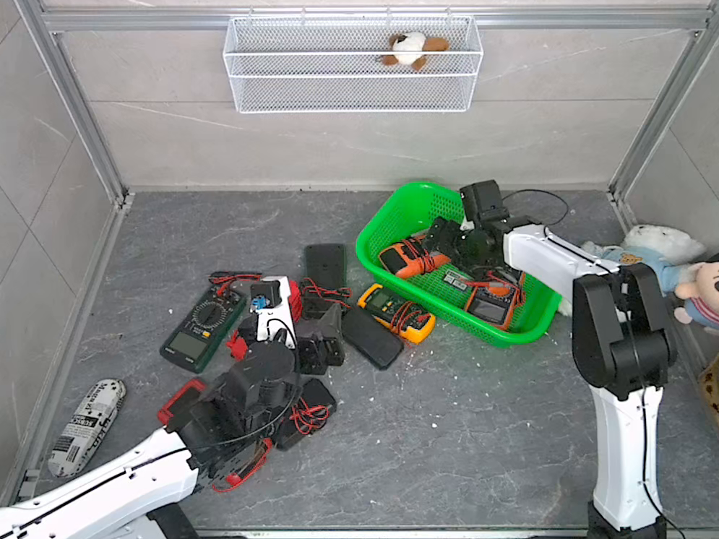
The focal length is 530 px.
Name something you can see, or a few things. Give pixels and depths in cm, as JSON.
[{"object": "black multimeter face down", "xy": [376, 342], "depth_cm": 94.5}, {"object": "dark green multimeter", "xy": [190, 345], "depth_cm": 95.5}, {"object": "black multimeter", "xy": [324, 286], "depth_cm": 101.9}, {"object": "white black patterned tool", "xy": [100, 407], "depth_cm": 86.6}, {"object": "small black multimeter with leads", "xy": [313, 406], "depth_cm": 86.1}, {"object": "small brown white plush", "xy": [412, 48], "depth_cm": 88.1}]
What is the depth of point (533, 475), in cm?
83.3
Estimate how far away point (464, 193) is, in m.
0.880
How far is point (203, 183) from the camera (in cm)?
126.1
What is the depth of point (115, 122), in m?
1.129
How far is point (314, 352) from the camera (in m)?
0.675
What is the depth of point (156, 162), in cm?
121.9
